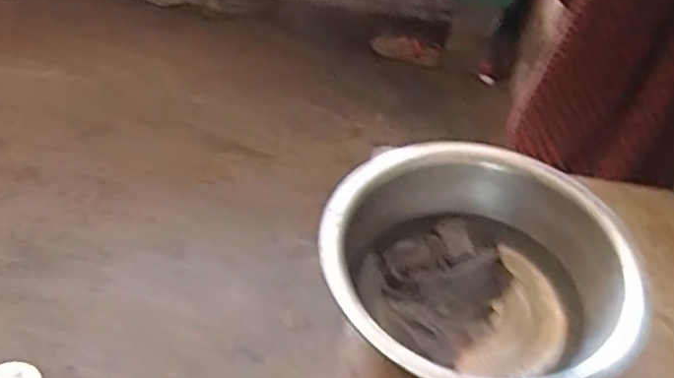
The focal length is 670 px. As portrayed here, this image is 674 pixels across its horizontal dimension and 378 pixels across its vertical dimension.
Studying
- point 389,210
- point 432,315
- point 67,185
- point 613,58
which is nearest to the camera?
point 432,315

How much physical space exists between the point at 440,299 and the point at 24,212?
4.691 feet

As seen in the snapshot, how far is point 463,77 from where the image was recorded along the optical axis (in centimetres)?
227.6

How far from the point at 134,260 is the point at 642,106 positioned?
1.269 m

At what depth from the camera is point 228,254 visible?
1716mm

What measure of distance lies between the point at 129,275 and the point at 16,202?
37.4 centimetres

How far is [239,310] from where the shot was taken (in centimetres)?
160.7

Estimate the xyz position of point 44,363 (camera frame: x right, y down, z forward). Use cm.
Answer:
(-61.8, 37.1, 143.3)

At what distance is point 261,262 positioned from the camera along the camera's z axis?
169.6cm

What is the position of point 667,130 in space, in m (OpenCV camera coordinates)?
(0.424, -0.075, 0.835)

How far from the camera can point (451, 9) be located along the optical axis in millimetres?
2247

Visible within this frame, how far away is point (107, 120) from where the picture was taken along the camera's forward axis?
201.3 cm

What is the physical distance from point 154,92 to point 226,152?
0.369 m

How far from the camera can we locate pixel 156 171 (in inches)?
76.18

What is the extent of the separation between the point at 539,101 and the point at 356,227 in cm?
39.4

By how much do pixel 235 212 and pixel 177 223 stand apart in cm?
15.6

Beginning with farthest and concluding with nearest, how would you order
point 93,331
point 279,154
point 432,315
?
point 279,154 → point 93,331 → point 432,315

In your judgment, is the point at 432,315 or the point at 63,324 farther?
the point at 63,324

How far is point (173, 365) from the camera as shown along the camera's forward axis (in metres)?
1.479

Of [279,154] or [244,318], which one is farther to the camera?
[279,154]

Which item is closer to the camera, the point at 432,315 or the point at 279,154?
the point at 432,315

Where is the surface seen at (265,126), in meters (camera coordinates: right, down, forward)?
(-0.224, -0.196, 2.115)

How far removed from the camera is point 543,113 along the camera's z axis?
2.994 ft
